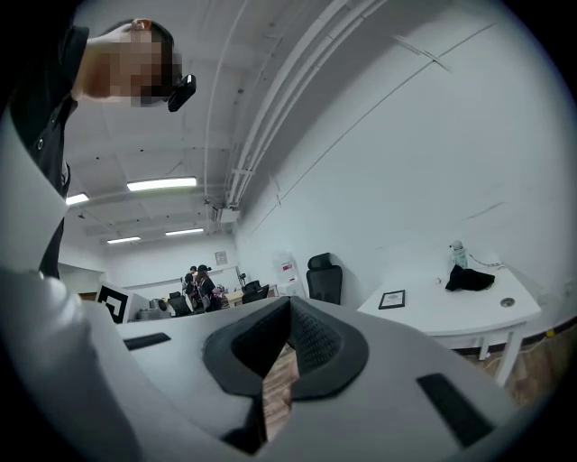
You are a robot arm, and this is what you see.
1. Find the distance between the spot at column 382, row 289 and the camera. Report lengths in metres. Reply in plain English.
Relative to the camera, the spot at column 382, row 289 sits at a depth of 0.9 meters.
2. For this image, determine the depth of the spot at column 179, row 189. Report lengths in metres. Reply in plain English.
By my estimate, the spot at column 179, row 189 is 2.8 meters from the camera.
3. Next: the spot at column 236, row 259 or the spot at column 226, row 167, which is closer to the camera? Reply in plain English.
For the spot at column 236, row 259 versus the spot at column 226, row 167, closer to the camera is the spot at column 226, row 167.
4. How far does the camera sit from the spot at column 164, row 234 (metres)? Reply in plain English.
By my estimate, the spot at column 164, row 234 is 3.9 meters from the camera.
